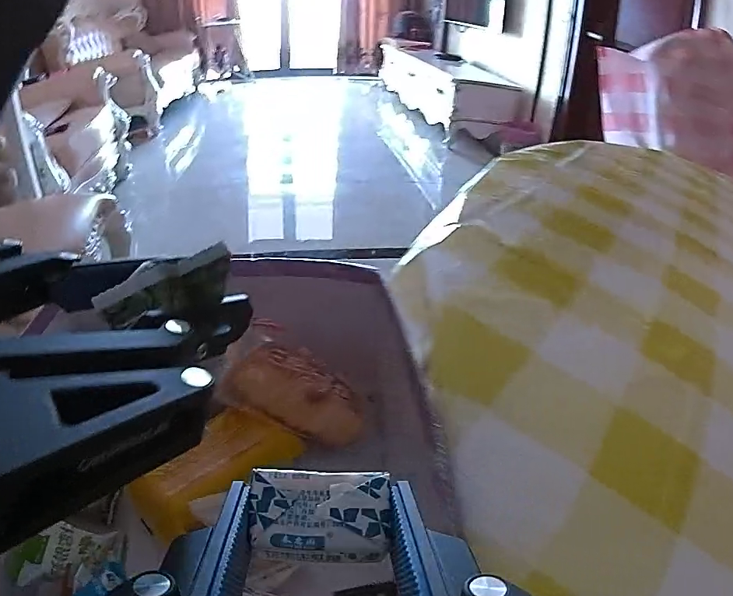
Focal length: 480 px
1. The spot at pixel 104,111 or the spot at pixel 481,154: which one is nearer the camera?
The spot at pixel 104,111
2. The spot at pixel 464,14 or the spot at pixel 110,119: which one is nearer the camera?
The spot at pixel 110,119
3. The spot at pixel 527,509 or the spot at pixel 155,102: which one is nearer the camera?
The spot at pixel 527,509
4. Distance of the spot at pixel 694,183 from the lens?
0.65 m
